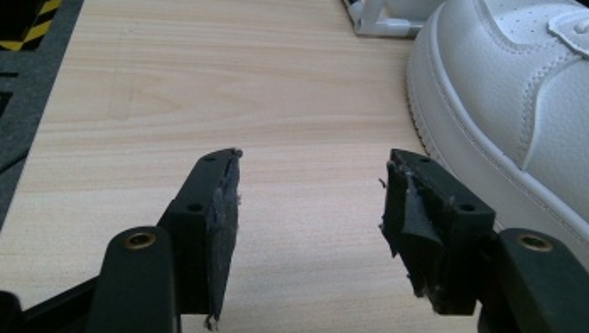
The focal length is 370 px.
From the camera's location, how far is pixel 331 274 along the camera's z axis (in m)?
0.14

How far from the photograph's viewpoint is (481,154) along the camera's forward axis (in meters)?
0.15

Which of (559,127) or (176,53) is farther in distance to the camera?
(176,53)

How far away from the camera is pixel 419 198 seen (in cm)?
8.8

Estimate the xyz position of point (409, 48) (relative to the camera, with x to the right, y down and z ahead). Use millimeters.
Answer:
(78, -81, 252)

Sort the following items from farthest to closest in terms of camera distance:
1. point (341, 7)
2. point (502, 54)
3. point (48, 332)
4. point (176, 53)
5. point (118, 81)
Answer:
point (341, 7), point (176, 53), point (118, 81), point (502, 54), point (48, 332)

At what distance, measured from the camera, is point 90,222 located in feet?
0.43

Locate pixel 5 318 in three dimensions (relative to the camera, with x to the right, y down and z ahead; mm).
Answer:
(-44, 23, 54)

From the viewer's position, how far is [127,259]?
0.208 feet

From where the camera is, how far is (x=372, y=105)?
0.671 ft

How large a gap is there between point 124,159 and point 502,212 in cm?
15.8

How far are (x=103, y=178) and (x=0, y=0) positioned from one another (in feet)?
5.17

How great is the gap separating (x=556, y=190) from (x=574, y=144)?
0.02m

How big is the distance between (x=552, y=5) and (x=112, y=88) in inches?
8.45

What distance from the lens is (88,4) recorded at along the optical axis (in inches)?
8.87

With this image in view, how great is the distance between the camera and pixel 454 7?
193 mm

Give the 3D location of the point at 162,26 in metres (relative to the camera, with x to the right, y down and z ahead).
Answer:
(-0.082, -0.087, 0.222)

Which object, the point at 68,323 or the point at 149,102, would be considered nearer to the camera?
the point at 68,323

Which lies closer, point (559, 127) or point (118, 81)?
point (559, 127)

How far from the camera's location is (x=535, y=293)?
57 mm

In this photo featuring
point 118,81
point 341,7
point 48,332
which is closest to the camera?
point 48,332

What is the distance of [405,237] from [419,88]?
13.2 cm

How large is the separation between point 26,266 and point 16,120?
1052 millimetres
